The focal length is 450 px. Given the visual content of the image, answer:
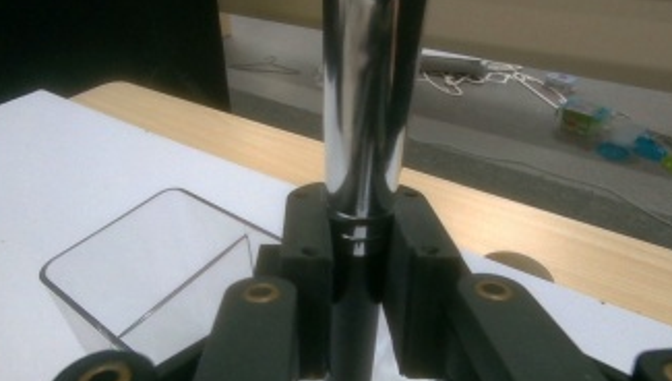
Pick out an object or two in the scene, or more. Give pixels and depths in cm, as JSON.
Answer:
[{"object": "brush", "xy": [367, 98], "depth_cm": 6.5}, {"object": "organizer", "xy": [154, 261], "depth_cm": 18.1}]

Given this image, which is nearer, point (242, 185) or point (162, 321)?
point (162, 321)

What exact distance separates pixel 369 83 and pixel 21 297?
0.943 feet

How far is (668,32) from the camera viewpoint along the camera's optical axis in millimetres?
1110

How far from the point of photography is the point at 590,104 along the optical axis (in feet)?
5.567

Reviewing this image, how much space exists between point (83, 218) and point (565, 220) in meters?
0.361

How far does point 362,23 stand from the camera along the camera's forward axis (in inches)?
2.48

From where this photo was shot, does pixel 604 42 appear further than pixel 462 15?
No

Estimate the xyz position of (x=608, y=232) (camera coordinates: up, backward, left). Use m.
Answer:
(-0.031, -0.340, -0.200)

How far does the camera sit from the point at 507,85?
1962 mm

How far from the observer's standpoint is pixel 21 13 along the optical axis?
29.86 inches

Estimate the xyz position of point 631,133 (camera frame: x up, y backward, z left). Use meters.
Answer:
(0.195, -1.585, -1.010)

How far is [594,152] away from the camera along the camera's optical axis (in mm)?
1561

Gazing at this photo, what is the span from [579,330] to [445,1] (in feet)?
4.174

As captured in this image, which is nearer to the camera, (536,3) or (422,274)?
(422,274)

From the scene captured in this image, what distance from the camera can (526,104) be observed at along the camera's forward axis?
1827mm

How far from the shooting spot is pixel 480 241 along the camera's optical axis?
1.080ft

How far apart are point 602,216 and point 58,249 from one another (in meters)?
1.383
